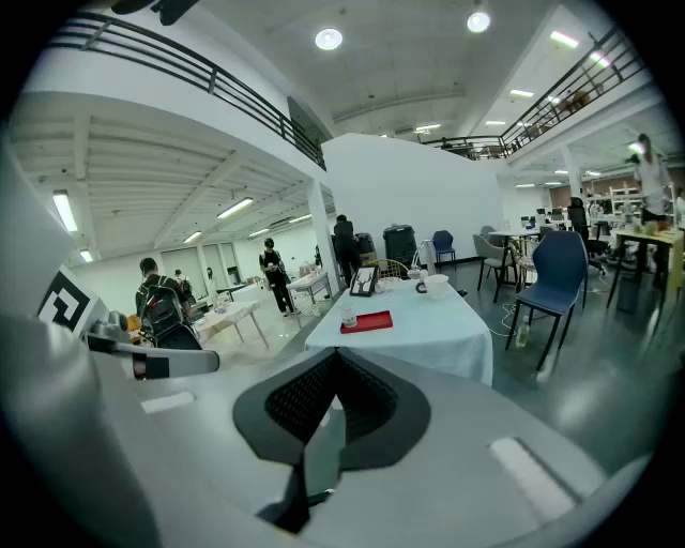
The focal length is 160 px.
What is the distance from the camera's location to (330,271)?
3.24m

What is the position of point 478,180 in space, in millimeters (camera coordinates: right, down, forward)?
(3013, -1954, 2619)

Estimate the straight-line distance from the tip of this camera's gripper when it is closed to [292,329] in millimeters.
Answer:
2779

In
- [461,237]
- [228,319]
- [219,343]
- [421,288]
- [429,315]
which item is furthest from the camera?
[461,237]

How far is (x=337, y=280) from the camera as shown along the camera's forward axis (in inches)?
127.70

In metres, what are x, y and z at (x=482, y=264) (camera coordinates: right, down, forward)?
(1.920, -0.069, 1.787)

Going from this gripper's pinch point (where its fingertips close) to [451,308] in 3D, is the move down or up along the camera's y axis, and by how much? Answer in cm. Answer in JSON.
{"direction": "down", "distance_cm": 9.6}

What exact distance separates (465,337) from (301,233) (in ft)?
16.30

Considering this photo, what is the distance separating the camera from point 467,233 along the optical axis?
291.3 centimetres

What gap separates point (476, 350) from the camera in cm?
36.8

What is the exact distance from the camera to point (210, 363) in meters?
0.14

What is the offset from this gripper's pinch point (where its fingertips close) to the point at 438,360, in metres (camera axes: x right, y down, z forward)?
(0.302, 0.219, 0.302)

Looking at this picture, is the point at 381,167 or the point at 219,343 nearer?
the point at 219,343

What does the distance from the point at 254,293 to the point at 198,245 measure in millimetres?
2675

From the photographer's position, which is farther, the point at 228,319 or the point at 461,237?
the point at 461,237

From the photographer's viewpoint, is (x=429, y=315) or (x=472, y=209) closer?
(x=429, y=315)

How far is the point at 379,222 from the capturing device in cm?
345.2

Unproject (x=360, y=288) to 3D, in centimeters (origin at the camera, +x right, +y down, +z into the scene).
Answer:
(11.7, 11.0, 95.9)

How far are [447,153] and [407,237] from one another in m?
2.28

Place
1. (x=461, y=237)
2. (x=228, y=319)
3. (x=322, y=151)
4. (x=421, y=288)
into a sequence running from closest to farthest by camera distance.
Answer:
1. (x=421, y=288)
2. (x=228, y=319)
3. (x=461, y=237)
4. (x=322, y=151)

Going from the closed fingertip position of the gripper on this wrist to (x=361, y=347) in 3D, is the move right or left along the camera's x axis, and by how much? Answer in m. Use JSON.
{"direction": "right", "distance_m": 0.073}

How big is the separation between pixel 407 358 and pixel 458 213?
3.68m

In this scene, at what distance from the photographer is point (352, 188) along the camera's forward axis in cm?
351.5

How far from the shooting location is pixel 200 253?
14.362 feet

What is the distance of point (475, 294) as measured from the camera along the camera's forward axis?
1.77 meters

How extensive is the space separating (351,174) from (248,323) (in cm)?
410.0

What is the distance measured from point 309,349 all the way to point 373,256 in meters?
2.53
